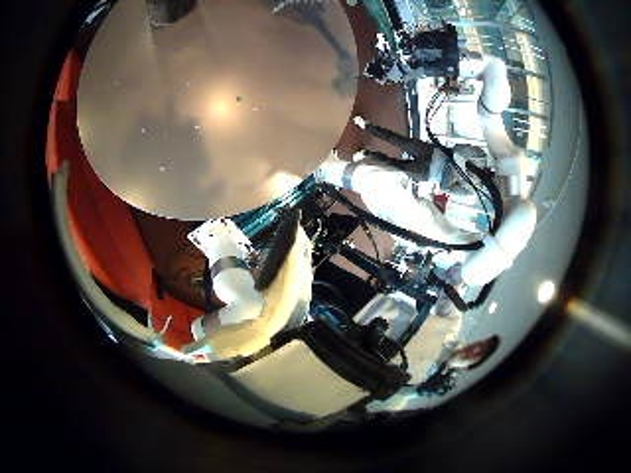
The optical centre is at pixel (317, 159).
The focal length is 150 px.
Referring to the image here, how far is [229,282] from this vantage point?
20.8 centimetres

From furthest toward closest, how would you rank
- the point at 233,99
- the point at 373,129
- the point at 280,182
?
the point at 373,129 > the point at 280,182 > the point at 233,99

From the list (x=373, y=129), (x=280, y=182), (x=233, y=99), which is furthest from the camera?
(x=373, y=129)

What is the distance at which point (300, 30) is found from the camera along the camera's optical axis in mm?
341

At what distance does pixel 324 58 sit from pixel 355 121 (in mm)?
1437

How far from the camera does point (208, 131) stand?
263 millimetres

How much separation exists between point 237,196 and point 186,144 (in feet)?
0.536

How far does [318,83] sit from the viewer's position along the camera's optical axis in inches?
16.40

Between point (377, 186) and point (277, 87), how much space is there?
35.7cm

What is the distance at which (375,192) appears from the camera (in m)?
0.362

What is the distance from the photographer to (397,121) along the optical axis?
8.356 ft

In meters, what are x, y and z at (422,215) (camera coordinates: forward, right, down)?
(0.275, 0.233, 0.123)

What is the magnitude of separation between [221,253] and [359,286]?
685 millimetres

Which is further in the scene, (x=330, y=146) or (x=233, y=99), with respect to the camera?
(x=330, y=146)

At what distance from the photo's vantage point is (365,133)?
76.48 inches

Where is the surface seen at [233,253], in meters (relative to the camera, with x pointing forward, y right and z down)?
(0.300, -0.208, 0.231)

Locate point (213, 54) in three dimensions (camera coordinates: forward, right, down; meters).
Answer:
(0.232, -0.223, -0.228)

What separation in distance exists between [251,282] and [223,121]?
350mm

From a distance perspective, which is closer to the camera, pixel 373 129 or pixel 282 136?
pixel 282 136

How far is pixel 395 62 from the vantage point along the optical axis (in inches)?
12.13

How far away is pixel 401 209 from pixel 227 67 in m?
0.500

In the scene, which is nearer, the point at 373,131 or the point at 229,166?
the point at 229,166

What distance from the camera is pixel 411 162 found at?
1.273m
